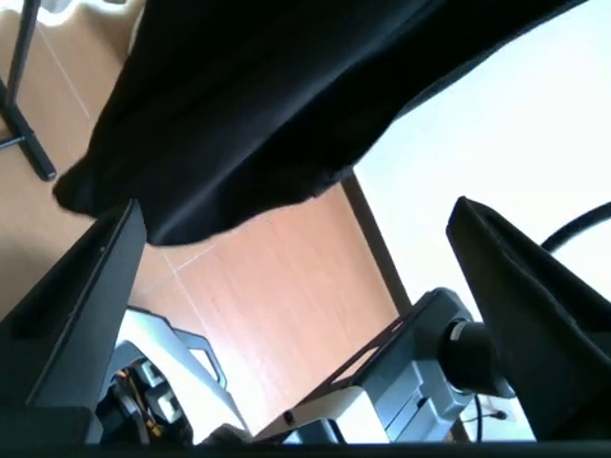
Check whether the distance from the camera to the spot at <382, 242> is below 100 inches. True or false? true
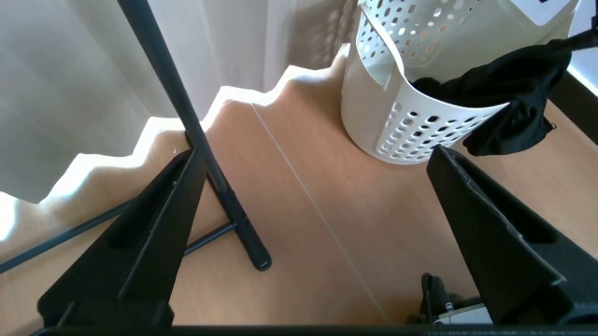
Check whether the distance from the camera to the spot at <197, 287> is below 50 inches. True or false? true
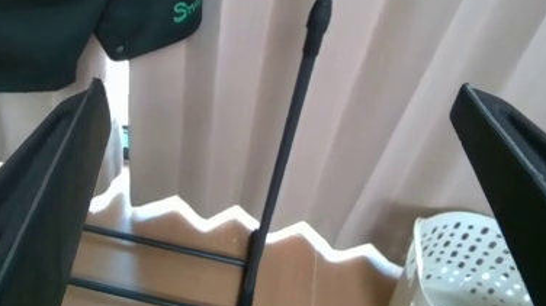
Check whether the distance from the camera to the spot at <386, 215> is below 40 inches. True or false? false
